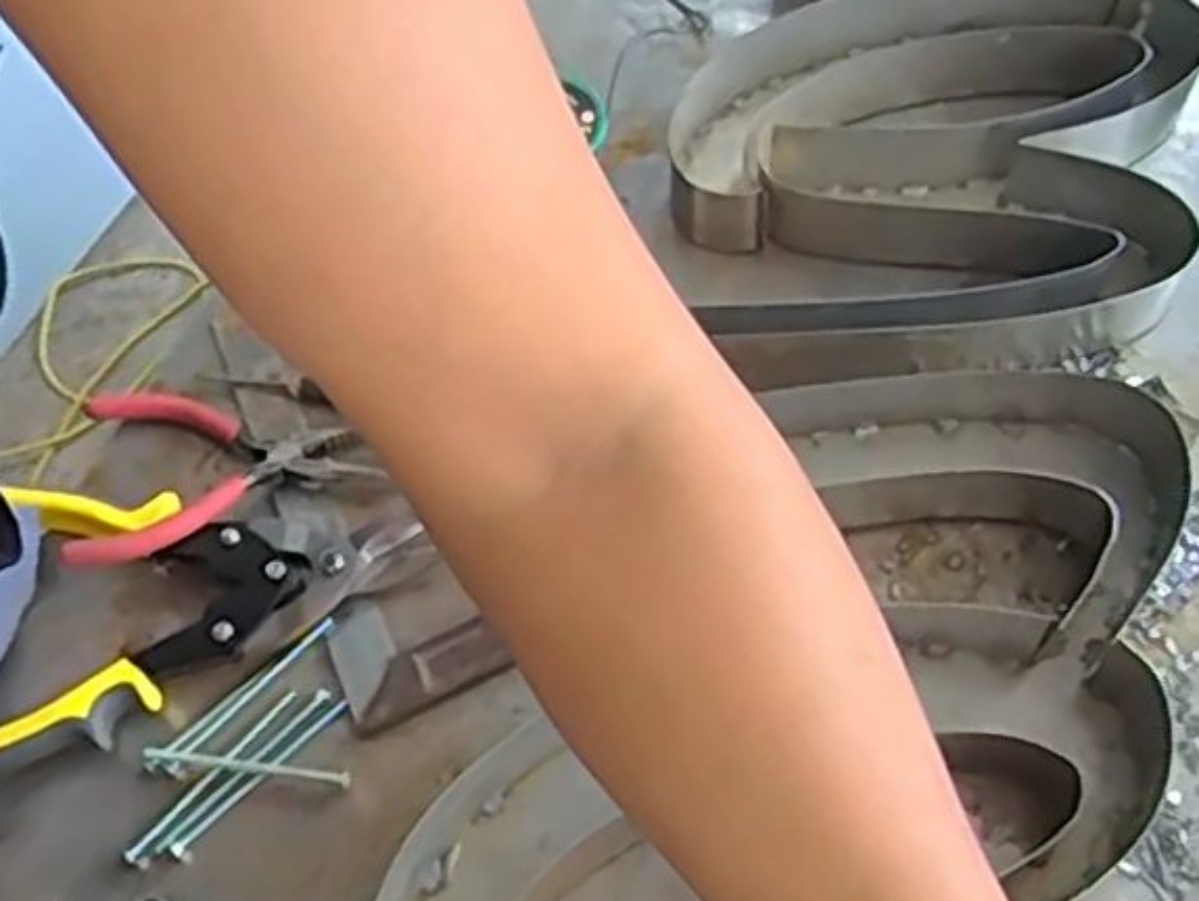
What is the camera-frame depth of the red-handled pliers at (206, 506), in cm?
60.1
